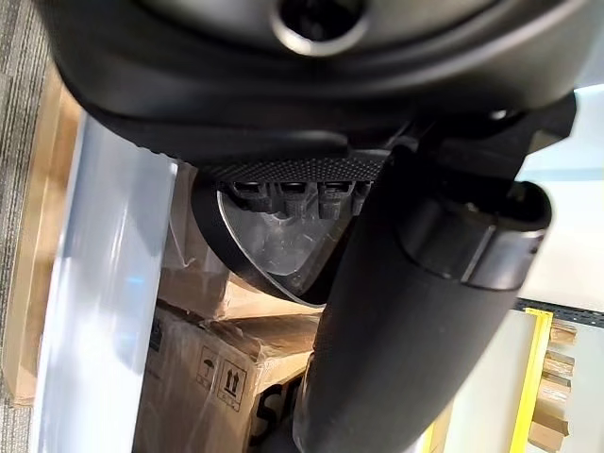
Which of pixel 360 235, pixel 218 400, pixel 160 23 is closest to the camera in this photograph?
pixel 160 23

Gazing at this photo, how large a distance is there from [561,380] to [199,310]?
101.4 cm

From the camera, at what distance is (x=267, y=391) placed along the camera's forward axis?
22.0 centimetres

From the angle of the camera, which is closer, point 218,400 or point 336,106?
point 336,106

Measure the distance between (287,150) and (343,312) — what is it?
0.038 meters

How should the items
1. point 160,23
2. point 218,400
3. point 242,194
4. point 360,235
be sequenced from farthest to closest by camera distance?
point 218,400 > point 242,194 > point 360,235 > point 160,23

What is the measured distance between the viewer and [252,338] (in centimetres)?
24.5

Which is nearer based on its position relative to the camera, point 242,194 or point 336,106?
point 336,106

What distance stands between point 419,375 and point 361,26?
2.53 inches

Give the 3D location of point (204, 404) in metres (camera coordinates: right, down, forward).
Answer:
(-0.092, 0.137, 0.236)

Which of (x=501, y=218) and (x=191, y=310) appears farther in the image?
(x=191, y=310)

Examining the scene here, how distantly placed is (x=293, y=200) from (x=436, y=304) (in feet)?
0.286

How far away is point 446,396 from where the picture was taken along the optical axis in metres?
0.066

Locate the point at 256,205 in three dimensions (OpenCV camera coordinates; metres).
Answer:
(-0.028, -0.016, 0.133)

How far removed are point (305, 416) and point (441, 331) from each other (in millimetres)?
52

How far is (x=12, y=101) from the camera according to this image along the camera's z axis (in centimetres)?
51.9

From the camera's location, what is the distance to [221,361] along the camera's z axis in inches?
9.24

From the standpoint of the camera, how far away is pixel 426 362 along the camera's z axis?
0.060 m

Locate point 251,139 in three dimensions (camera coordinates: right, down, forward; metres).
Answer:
(-0.013, -0.020, 0.057)

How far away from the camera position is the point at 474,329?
2.19 inches

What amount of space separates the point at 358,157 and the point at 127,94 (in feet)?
0.161

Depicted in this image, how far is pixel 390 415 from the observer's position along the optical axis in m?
0.069

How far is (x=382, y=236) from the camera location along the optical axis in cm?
5.4
